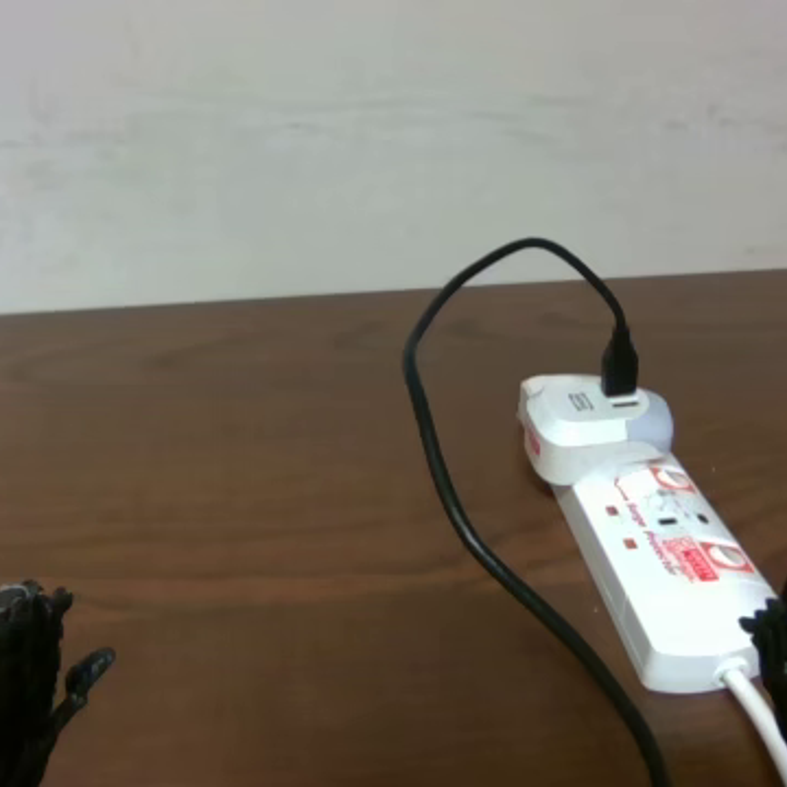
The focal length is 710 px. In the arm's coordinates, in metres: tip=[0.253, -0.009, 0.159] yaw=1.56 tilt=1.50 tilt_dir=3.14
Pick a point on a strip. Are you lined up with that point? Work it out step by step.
Strip: at (667, 556)
Spot straight below the gripper: below the picture
Error right in the picture ≈ 0.107 m
Error up in the picture ≈ 0.167 m
Picture right, in the arm's axes = (cos(yaw), sin(yaw)) = (cos(1.56), sin(1.56)) = (0.011, 1.000)
Picture up, in the arm's axes = (-sin(yaw), cos(yaw)) = (-1.000, 0.011)
Move = error right × picture right + error up × picture up = 0.107 × (0.011, 1.000) + 0.167 × (-1.000, 0.011) = (-0.166, 0.109) m
Goal = tip + move = (0.253, -0.009) + (-0.166, 0.109) = (0.087, 0.100) m
Length of the move = √((-0.166)² + 0.109²) = 0.199 m
Lined up (within 0.02 m)? 0.199 ≥ 0.02, so no
